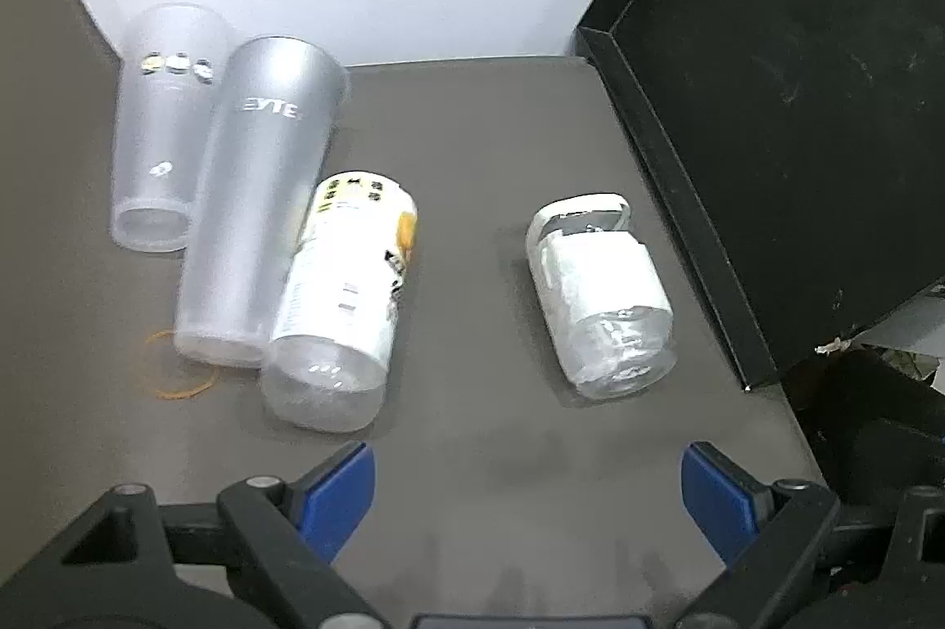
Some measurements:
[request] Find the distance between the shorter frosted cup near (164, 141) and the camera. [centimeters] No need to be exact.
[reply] 28 cm
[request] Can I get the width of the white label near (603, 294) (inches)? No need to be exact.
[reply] 2 in
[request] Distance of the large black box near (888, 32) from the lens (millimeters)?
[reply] 272 mm
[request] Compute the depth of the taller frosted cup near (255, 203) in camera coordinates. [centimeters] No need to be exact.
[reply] 28 cm
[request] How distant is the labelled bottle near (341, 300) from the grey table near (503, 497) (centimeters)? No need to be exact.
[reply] 13 cm
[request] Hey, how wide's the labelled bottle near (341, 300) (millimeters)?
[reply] 58 mm
